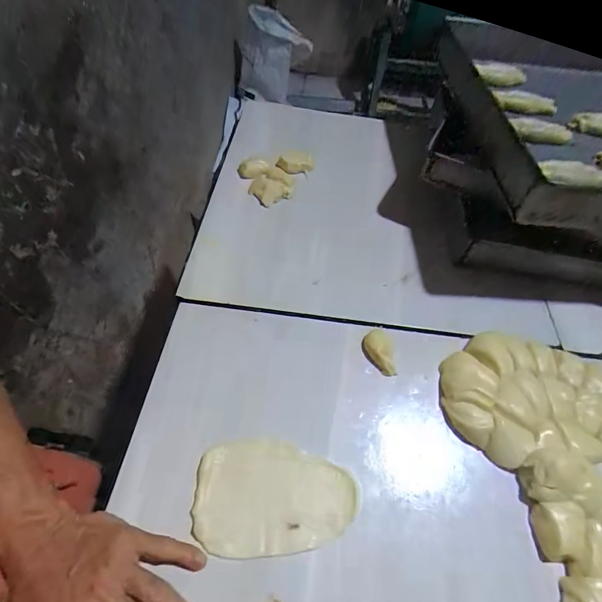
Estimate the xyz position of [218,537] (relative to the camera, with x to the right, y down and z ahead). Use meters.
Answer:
(-0.072, 0.205, 0.309)

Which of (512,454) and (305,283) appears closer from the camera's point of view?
(512,454)

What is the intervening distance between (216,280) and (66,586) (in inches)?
14.52

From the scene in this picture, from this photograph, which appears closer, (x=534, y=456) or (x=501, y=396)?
(x=534, y=456)

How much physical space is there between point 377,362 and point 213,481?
21.5 cm

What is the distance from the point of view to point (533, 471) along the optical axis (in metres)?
0.342

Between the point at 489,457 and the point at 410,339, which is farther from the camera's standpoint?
the point at 410,339

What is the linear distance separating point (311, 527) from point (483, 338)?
0.291 metres

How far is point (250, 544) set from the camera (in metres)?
0.310

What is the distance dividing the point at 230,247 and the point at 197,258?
0.192ft

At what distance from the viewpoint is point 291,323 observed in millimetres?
445

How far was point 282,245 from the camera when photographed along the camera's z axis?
46.5 centimetres

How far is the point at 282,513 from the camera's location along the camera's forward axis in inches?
12.80

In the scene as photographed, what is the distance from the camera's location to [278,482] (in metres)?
0.339

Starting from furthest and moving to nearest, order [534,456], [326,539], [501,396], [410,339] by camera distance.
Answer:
[410,339] → [501,396] → [534,456] → [326,539]

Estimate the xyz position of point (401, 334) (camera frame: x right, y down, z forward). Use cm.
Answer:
(12.5, 4.2, 44.2)

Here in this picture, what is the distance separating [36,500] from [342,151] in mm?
769

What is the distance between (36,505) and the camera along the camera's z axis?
0.963 feet

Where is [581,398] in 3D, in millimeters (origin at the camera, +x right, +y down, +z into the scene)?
(308, 107, 390)

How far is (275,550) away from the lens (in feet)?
1.014

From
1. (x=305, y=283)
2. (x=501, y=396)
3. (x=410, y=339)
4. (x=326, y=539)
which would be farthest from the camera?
(x=305, y=283)

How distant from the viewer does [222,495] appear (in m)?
0.327

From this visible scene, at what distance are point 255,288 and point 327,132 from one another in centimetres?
38.2
